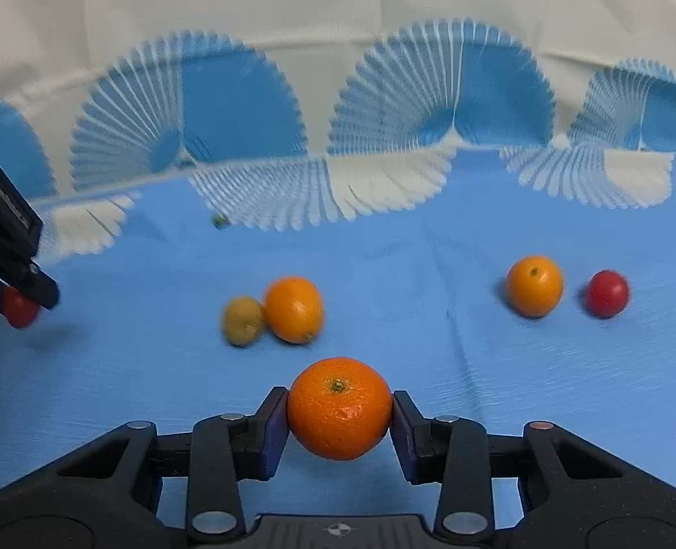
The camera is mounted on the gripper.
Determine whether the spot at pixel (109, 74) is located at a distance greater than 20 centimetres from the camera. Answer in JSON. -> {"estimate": true}
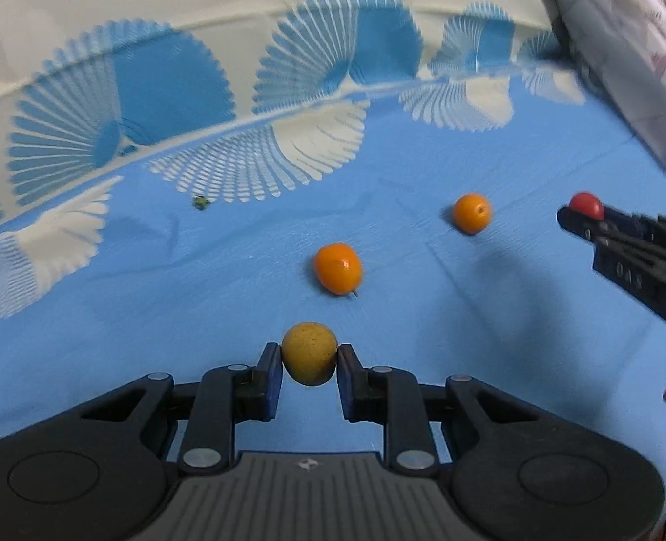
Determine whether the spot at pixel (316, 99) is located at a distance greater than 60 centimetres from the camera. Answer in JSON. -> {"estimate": false}
